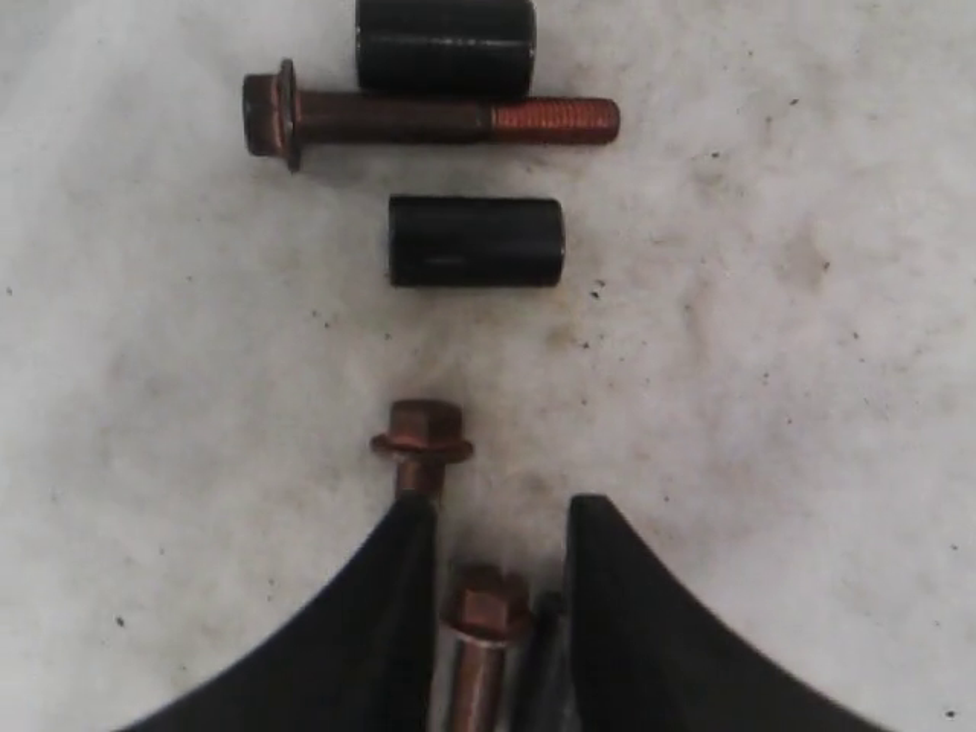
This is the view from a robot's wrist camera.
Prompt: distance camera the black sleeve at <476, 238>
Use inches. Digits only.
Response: 5.6

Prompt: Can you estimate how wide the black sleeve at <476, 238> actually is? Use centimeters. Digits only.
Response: 1.7

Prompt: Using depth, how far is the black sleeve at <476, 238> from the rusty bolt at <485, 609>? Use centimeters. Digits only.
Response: 7.1

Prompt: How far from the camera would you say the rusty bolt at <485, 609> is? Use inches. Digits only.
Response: 5.8

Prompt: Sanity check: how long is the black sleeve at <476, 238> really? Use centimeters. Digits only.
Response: 3.3

